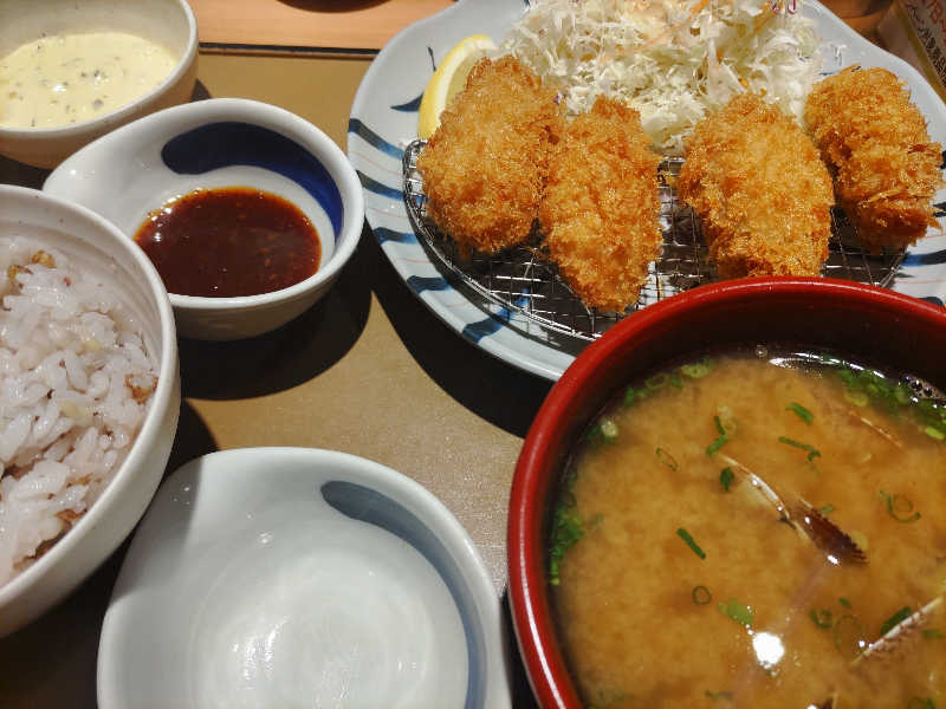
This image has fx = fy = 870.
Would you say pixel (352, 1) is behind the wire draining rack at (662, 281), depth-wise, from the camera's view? Yep
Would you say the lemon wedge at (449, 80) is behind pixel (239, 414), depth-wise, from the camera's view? Yep
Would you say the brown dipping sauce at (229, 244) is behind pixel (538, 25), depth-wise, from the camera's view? Nope
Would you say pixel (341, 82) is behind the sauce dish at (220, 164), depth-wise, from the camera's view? Yep
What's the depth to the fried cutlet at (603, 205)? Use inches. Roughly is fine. Approximately 12 inches.
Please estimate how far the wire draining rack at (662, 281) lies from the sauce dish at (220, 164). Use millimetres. About 170 millimetres, straight-line.
